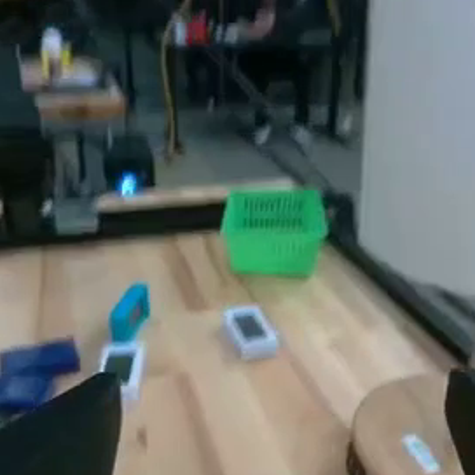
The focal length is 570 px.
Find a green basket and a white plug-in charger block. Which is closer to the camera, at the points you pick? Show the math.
Green basket: pixel (276, 241), depth ~ 61.2 cm
White plug-in charger block: pixel (254, 336), depth ~ 50.5 cm
Compare the depths: 50.5 < 61.2
Closer: white plug-in charger block
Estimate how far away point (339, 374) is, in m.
0.479
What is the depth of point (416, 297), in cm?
57.0
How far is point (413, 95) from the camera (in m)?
0.230
